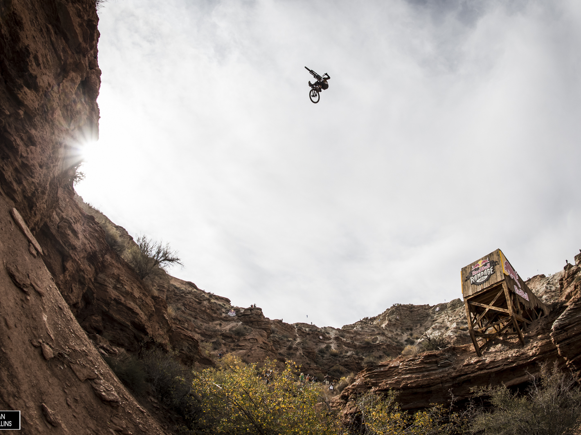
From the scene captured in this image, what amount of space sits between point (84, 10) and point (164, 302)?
51.5 ft

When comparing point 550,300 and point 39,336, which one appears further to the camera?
point 550,300

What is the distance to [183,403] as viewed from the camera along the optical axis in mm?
13683

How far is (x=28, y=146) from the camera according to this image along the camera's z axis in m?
10.1

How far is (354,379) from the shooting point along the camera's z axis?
62.9 feet

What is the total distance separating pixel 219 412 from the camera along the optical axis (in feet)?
40.7

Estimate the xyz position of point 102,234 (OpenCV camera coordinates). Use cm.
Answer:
(-1079, 96, 1724)

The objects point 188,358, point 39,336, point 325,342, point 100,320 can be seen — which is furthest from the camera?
point 325,342

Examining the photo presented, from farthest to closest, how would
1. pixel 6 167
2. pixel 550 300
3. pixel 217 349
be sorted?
pixel 217 349
pixel 550 300
pixel 6 167

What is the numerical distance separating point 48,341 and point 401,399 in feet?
52.2

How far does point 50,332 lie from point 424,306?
1999 inches

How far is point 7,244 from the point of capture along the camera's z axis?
8378 millimetres

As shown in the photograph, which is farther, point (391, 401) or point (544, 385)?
point (391, 401)

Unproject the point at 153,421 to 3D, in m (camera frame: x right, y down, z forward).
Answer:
(-4.60, 6.82, 10.06)

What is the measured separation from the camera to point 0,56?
29.3 feet

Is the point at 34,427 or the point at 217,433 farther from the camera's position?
the point at 217,433

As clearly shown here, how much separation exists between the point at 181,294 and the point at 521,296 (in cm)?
2934

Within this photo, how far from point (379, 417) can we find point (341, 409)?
6199 millimetres

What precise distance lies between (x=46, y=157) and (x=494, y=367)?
20.9 m

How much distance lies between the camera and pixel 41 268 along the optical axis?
31.3ft

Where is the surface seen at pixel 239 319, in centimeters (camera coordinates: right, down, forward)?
(-570, 1140, 3389)

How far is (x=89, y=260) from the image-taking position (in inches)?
607

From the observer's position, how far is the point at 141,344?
15.8m
